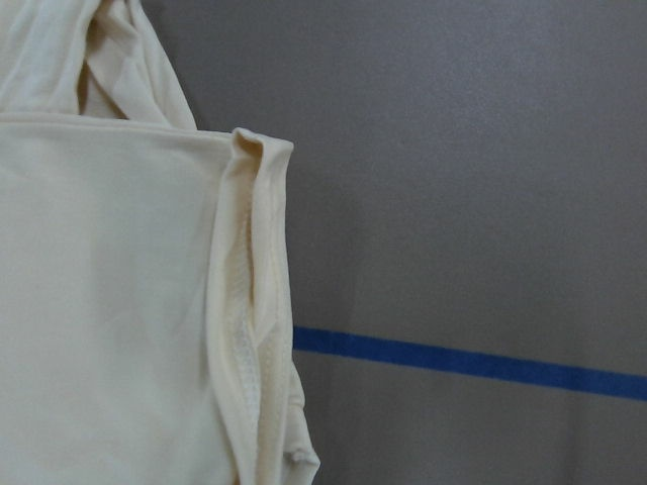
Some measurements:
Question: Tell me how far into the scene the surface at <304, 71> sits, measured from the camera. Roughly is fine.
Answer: Somewhere near 8 in.

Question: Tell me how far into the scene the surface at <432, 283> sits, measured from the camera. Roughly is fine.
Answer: Somewhere near 8 in.

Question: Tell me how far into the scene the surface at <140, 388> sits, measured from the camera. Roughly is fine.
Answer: Somewhere near 7 in.

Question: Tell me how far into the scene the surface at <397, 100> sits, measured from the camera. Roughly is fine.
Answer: Somewhere near 8 in.

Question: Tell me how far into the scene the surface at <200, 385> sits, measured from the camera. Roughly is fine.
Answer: Somewhere near 7 in.

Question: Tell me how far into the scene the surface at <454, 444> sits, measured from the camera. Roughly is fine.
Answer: Somewhere near 8 in.

